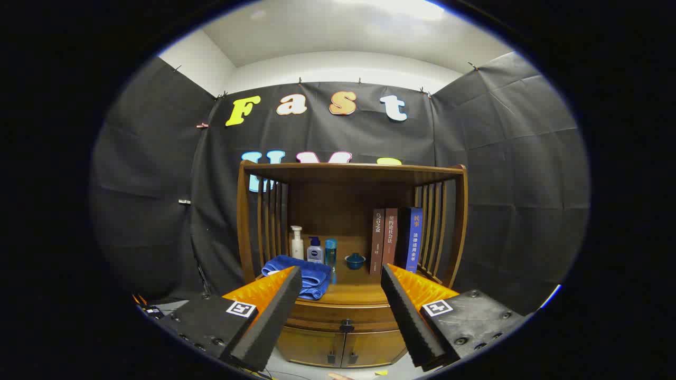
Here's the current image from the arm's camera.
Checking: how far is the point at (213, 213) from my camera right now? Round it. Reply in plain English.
Relative to the camera, the point at (213, 213) sits at a depth of 98 cm.
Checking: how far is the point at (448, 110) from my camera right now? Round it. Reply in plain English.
Relative to the camera, the point at (448, 110) sits at a depth of 100 cm.
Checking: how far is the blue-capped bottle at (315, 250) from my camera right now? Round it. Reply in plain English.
Relative to the camera, the blue-capped bottle at (315, 250) sits at a depth of 58 cm.
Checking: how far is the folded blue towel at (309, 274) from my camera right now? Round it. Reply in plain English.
Relative to the camera, the folded blue towel at (309, 274) sits at a depth of 41 cm.
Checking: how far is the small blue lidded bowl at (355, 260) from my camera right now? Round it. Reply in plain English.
Relative to the camera, the small blue lidded bowl at (355, 260) sits at a depth of 57 cm.
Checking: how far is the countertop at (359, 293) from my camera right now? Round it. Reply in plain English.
Relative to the camera, the countertop at (359, 293) sits at a depth of 40 cm.
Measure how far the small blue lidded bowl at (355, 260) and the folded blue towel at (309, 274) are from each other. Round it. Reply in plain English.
As the crow flies, the small blue lidded bowl at (355, 260) to the folded blue towel at (309, 274) is 20 cm.
